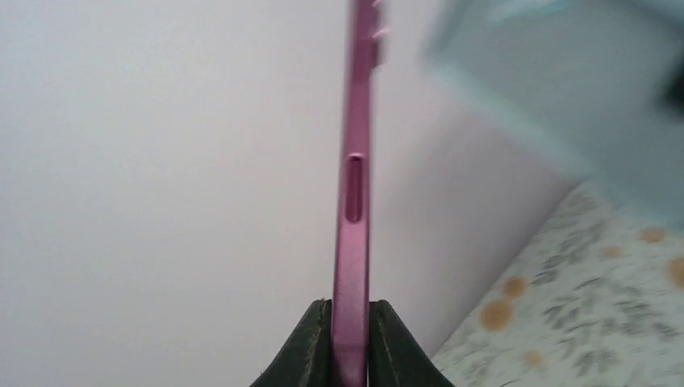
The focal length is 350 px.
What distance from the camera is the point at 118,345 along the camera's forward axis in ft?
1.05

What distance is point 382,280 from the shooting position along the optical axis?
39.6 cm

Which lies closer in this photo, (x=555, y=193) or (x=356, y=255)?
(x=356, y=255)

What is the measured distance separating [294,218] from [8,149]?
240 millimetres

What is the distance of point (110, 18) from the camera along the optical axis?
11.17 inches

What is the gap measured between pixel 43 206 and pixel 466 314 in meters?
0.46

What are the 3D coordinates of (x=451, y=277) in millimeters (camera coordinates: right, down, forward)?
(132, 104, 426)

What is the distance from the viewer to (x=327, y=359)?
0.234 ft

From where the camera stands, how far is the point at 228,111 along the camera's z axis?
31.8 centimetres

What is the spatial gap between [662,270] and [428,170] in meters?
0.23

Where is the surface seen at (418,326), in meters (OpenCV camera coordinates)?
(0.091, 0.162, 0.423)

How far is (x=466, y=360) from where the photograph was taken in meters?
0.39

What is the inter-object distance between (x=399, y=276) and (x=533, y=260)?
0.16m

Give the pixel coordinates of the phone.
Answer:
(353,242)

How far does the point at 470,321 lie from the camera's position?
0.42 meters

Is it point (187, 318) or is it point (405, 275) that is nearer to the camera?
point (187, 318)

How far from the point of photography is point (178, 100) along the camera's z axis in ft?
1.00

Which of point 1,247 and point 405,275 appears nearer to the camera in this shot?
point 1,247
